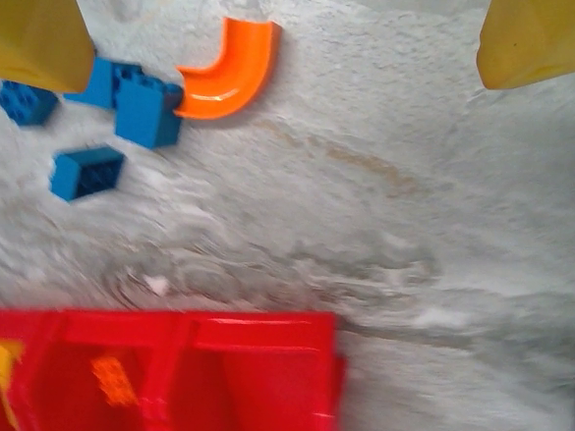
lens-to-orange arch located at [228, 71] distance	25 cm
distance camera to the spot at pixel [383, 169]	25 cm
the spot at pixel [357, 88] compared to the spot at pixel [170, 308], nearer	the spot at pixel [357, 88]
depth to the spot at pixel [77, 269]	35 cm
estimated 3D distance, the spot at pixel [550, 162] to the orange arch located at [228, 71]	21 cm
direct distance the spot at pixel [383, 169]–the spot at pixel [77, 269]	28 cm
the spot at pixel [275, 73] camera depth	25 cm
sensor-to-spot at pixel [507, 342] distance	26 cm
